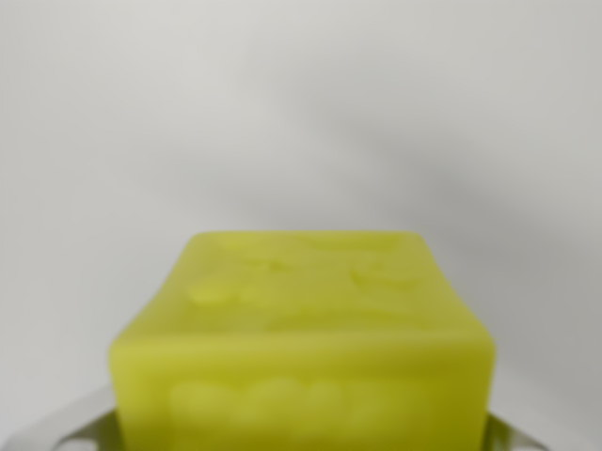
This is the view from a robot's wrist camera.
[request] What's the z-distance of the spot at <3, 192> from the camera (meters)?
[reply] Its depth is about 0.366 meters.
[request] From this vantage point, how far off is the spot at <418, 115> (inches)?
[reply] Close to 13.7 inches.
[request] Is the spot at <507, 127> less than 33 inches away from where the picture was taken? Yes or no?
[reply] yes
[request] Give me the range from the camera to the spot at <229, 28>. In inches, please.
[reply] The spot at <229, 28> sits about 13.0 inches away.
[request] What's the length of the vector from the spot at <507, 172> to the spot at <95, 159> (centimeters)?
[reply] The distance is about 30.8 centimeters.
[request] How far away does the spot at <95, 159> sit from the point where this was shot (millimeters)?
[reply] Roughly 358 millimeters from the viewpoint.
